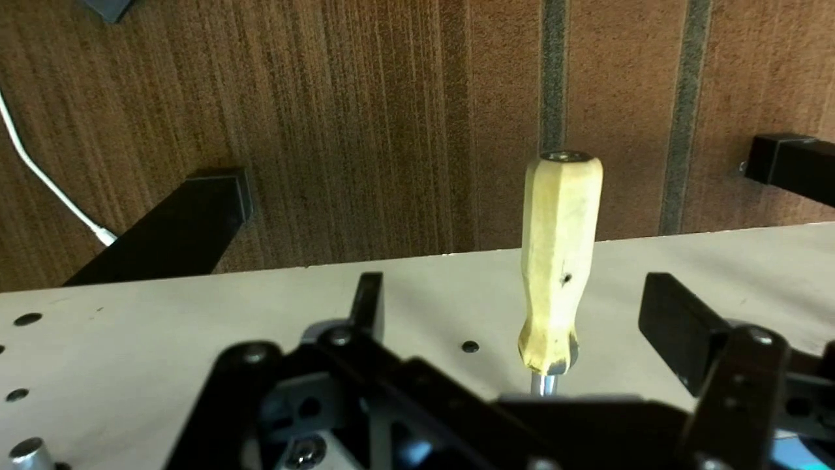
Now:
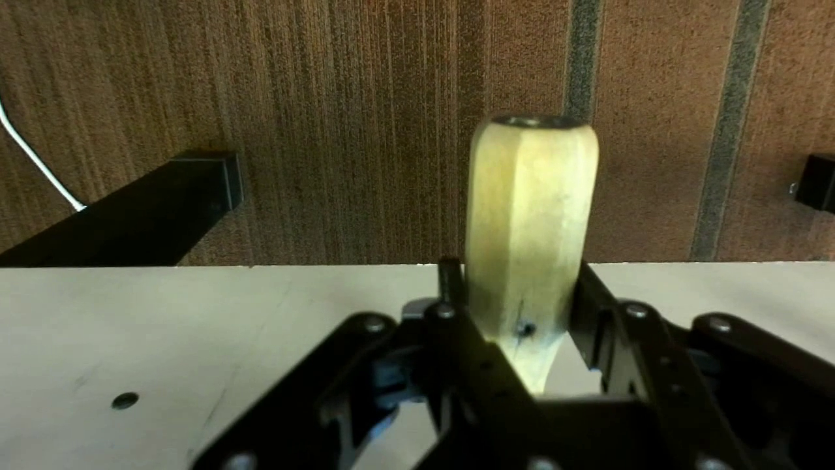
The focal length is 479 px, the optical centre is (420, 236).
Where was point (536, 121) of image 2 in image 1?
[565, 156]
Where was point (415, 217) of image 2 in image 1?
[413, 215]
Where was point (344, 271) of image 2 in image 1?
[385, 264]
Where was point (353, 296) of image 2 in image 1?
[398, 283]
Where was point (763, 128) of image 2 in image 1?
[714, 116]
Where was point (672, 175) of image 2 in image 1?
[638, 162]
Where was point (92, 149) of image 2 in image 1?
[107, 174]
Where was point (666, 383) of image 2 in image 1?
on the gripper
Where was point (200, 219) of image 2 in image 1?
[223, 232]
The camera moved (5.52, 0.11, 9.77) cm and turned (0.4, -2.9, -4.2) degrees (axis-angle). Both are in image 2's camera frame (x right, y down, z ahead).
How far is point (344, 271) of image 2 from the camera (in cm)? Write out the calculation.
Match in image 1: (385, 264)
Lens distortion: small
With the camera's turn undone = (385, 264) rotated by (-0.4, 2.9, 4.2) degrees = (407, 266)
Parallax in x = 407 - 344 = 63 px
Pixels from centre = 407 - 420 = -13 px
Depth = (focal length * move right - pixels from centre * move ahead) / parallax = (479 * 5.52 - (-13) * 9.77) / 63 = (2644.08 - (-127.01)) / 63 = 2771.09 / 63 = 44.0 cm
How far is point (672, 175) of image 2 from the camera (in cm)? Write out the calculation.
Match in image 1: (638, 162)
Lens distortion: small
With the camera's turn undone = (638, 162) rotated by (-0.4, 2.9, 4.2) degrees = (673, 181)
Parallax in y = 181 - 175 = 6 px, too small to triangulate
Estimated depth: about 104.8 cm
